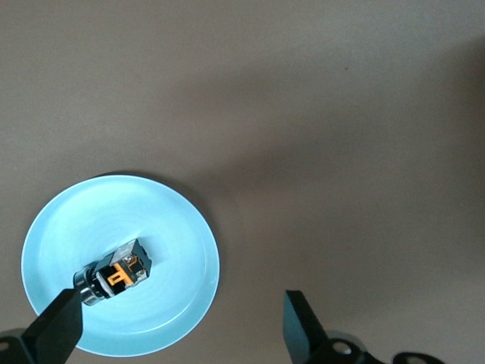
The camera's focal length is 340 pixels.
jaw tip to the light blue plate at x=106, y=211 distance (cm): 18
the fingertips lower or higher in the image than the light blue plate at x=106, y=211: lower
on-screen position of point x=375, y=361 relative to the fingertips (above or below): below
